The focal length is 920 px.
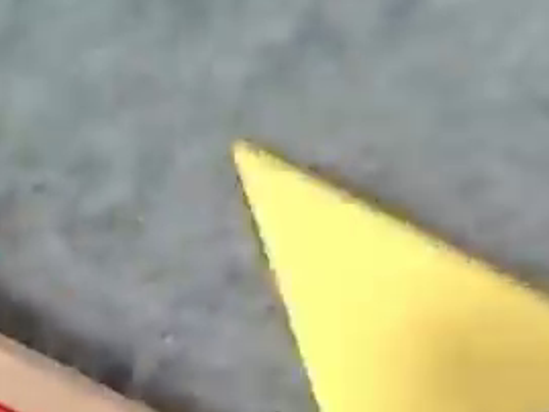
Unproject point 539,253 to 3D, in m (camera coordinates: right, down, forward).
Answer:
(0.057, 0.010, 0.196)

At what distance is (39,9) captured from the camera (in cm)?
20.3

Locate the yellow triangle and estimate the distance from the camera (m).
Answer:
(423,331), 0.188 m

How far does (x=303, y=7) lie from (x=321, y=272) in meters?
0.06

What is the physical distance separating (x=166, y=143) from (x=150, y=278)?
0.03 meters

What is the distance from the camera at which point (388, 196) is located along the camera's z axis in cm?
19.6

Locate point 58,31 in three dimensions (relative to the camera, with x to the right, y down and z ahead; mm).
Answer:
(-45, -36, 203)

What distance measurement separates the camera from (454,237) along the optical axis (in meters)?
0.20

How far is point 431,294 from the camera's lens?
0.617ft

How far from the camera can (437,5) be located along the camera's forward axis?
201mm

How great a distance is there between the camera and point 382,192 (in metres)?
0.20

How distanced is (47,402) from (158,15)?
0.08 metres

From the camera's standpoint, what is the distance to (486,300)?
7.41 inches

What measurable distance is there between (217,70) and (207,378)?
2.59 inches

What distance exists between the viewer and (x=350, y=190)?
195 mm
